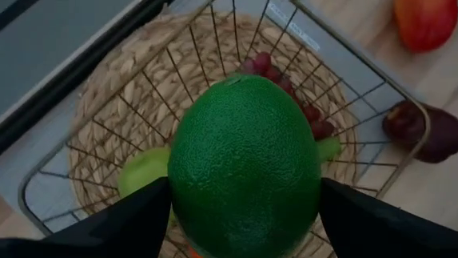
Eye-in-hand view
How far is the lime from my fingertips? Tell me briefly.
That's about 2.5 cm.
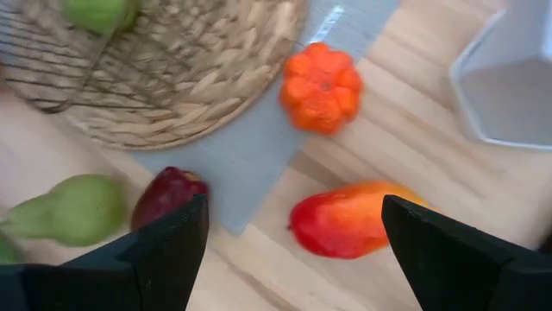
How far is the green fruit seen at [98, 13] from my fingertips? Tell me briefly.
That's about 28.1 cm.
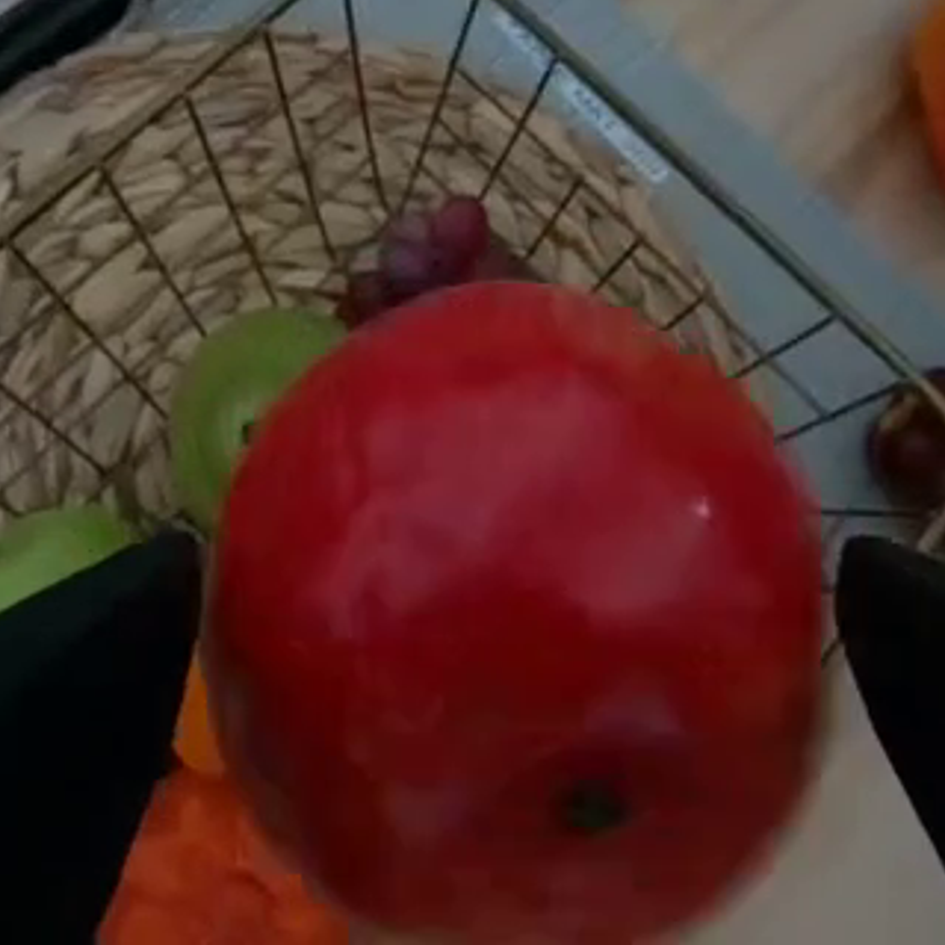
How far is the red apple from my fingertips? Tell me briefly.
That's about 2.4 cm.
